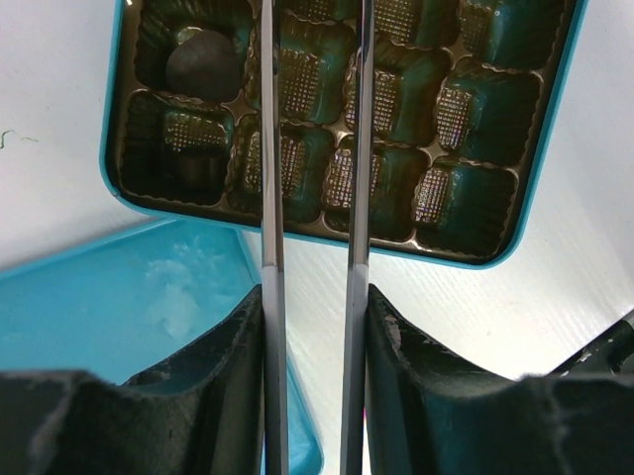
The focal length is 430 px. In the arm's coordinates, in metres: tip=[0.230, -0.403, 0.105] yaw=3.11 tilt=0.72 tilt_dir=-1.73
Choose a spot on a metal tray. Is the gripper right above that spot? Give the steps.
Metal tray: at (471, 53)
Going straight down, the gripper lands at: (298, 244)
Offset right in the image ≈ 0.078 m
Offset up in the image ≈ 0.095 m
Image right, in the arm's axes = (cos(yaw), sin(yaw)) = (cos(3.11), sin(3.11)) = (-1.000, 0.032)
Image up, in the arm's axes = (-sin(yaw), cos(yaw)) = (-0.032, -1.000)
Move = offset right × image right + offset up × image up = 0.078 × (-1.000, 0.032) + 0.095 × (-0.032, -1.000) = (-0.081, -0.093) m
Goal = tip + move = (0.230, -0.403) + (-0.081, -0.093) = (0.149, -0.496) m
Length of the move = √((-0.081)² + (-0.093)²) = 0.123 m
Lined up (within 0.02 m)? 0.123 ≥ 0.02, so no
